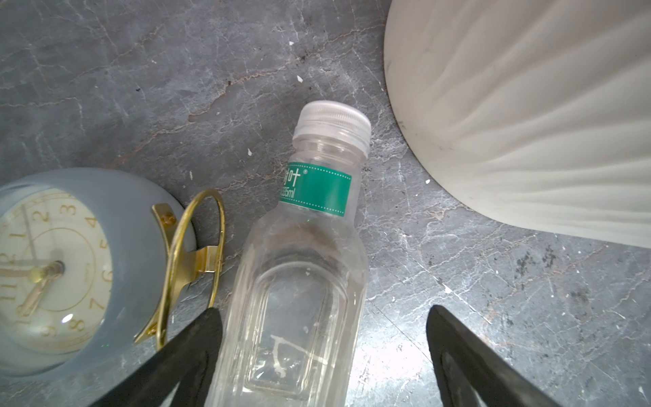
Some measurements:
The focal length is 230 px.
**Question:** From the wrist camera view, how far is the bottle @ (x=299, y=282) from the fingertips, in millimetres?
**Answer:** 20 millimetres.

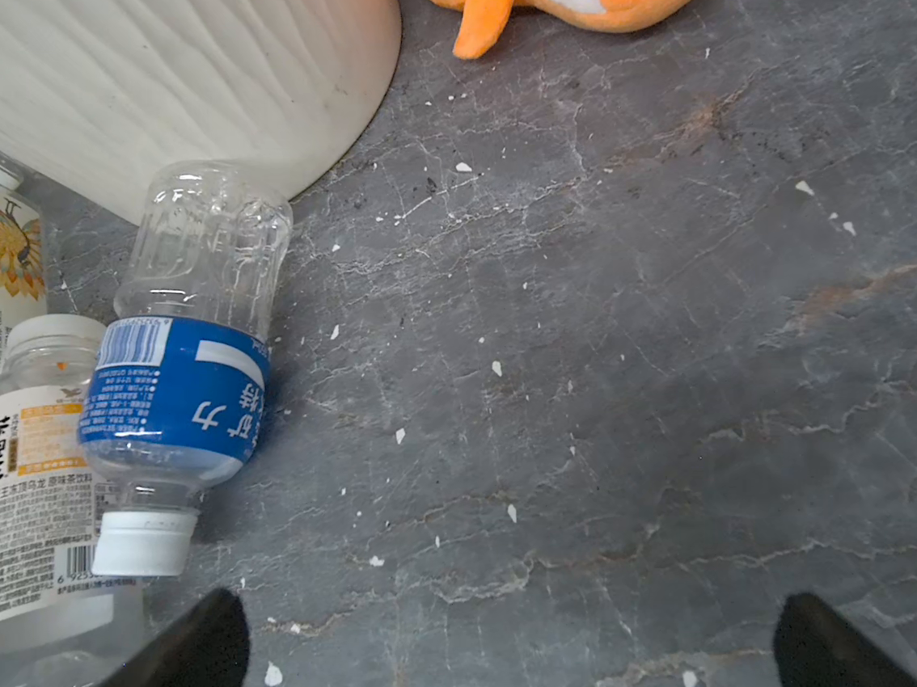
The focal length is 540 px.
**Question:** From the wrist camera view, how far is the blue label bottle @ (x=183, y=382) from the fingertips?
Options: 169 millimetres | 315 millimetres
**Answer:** 169 millimetres

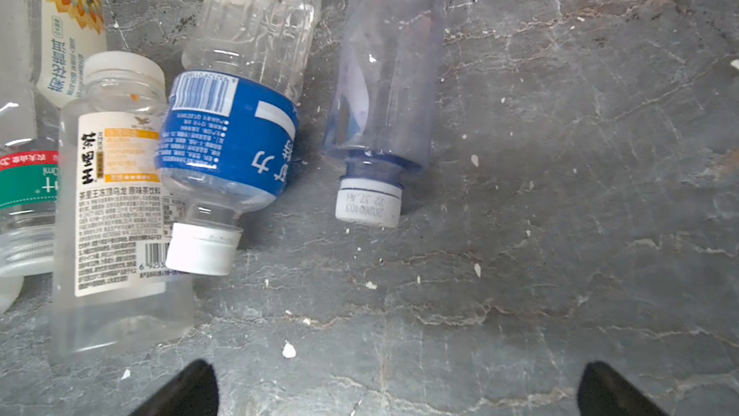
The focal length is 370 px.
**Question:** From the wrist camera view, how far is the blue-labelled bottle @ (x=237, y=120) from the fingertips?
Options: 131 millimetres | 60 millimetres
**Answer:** 131 millimetres

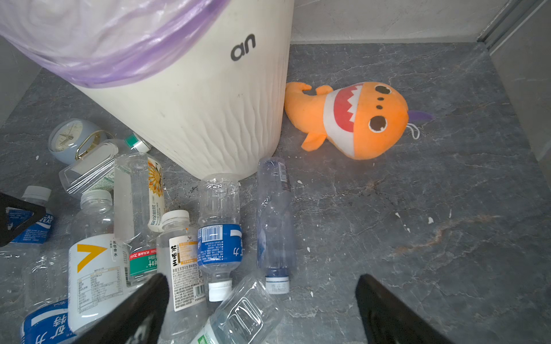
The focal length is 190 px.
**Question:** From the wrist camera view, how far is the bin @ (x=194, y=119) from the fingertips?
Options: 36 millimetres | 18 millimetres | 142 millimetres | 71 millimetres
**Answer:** 142 millimetres

